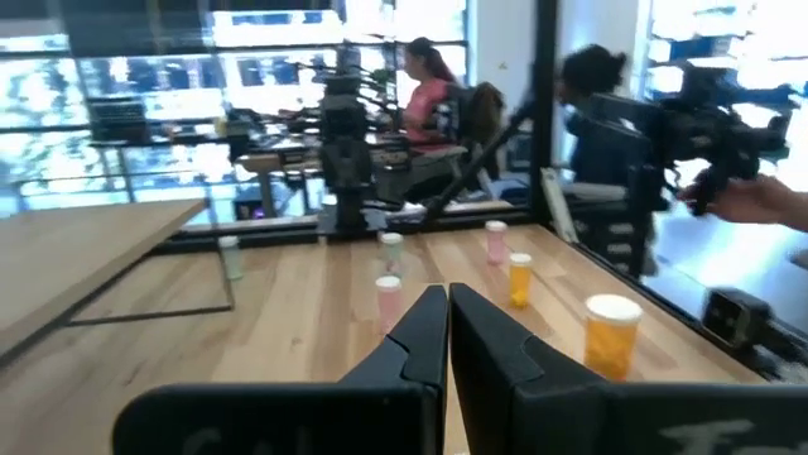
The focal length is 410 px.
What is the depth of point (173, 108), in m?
3.559
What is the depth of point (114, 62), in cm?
342.3
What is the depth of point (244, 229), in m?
0.805
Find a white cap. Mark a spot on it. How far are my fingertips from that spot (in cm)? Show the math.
Where the fingertips would meet: at (445, 303), depth ~ 11.0 cm
White cap: at (615, 310), depth ~ 35.1 cm
Forward = object depth - fingertip depth = 35.1 - 11.0 = 24.1 cm
Right of the fingertips ~ 16.9 cm
Down from the fingertips ~ 4.9 cm
Straight-line distance = sqrt(forward**2 + right**2 + down**2) = sqrt(24.1**2 + 16.9**2 + 4.9**2) = 29.8 cm
